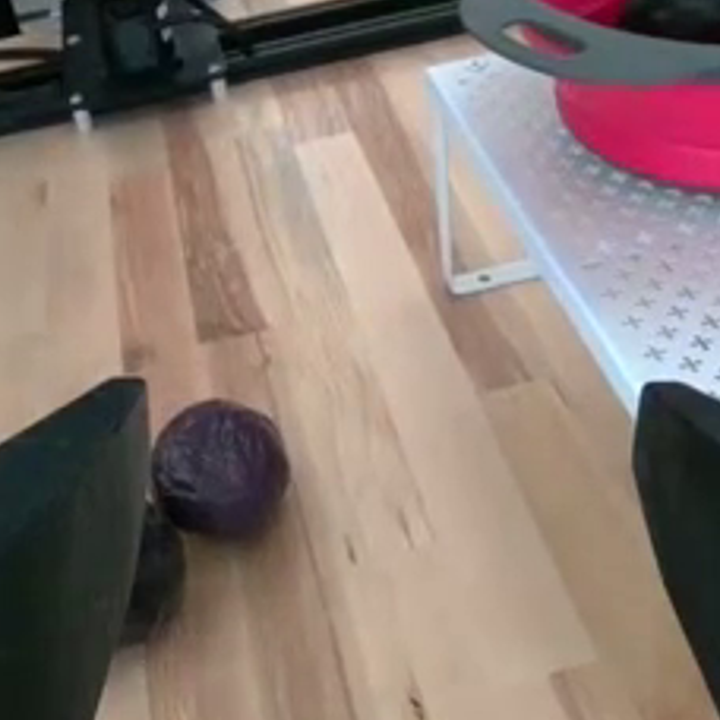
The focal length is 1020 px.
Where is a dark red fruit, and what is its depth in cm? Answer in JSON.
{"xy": [216, 459], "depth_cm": 44.3}
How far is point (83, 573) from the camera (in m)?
0.084
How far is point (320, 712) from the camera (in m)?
0.395
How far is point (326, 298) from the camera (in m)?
0.594
